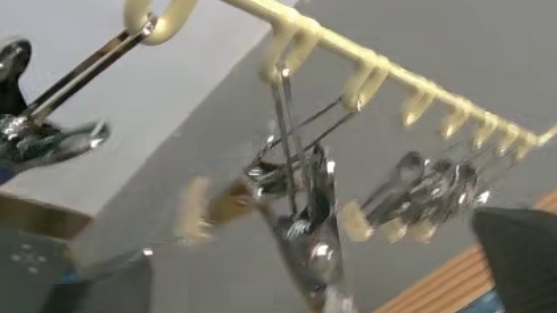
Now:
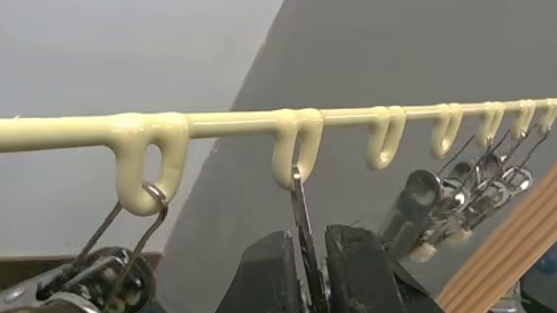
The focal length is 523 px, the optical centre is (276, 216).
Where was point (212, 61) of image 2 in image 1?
[202, 48]
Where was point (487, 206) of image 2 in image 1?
moved
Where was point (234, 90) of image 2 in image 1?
[213, 82]
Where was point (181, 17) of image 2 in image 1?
out of view
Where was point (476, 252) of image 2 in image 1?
[409, 289]
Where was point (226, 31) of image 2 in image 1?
[224, 24]
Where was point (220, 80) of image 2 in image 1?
[204, 68]
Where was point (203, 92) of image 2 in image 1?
[184, 74]
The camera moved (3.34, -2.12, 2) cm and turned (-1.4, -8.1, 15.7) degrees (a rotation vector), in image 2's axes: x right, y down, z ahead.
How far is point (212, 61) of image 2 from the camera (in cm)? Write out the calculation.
Match in image 1: (202, 48)
Lens distortion: small
Without the rotation = (202, 48) rotated by (1.4, 8.1, -15.7) degrees = (231, 53)
Disparity in x = 231 - 212 = 19 px
Pixels from centre = 231 - 276 = -45 px
Depth = (focal length * move right - pixels from centre * move ahead) / disparity = (523 * 3.34 - (-45) * 2) / 19 = (1746.82 - (-90)) / 19 = 1836.82 / 19 = 96.7 cm
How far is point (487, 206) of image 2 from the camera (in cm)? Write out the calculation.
Match in image 1: it moved, so can't triangulate
Estimated depth ≈ 19.9 cm
